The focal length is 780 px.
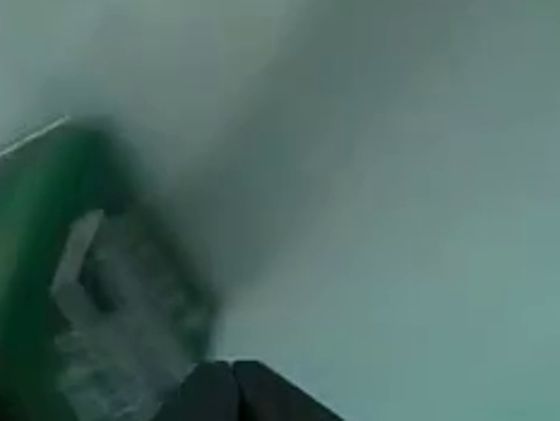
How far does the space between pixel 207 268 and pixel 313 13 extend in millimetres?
62

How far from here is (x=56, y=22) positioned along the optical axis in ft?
0.487

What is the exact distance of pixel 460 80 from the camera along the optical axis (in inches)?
6.19

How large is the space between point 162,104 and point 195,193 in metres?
0.022

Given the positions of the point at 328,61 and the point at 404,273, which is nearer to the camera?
the point at 328,61

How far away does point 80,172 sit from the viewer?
148 mm

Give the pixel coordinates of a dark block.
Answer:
(3,342)

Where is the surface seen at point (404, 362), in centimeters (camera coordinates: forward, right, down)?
(19.8, 3.0, 3.8)

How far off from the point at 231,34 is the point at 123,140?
3.2 cm

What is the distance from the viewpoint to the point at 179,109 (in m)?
0.159

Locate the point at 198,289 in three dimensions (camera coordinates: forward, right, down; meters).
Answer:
(0.181, -0.020, 0.019)

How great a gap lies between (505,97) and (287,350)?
0.078 meters

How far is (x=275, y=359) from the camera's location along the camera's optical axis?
0.644ft

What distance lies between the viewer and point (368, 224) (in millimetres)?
176

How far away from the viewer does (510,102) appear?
6.27 inches

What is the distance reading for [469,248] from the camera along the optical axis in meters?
0.179
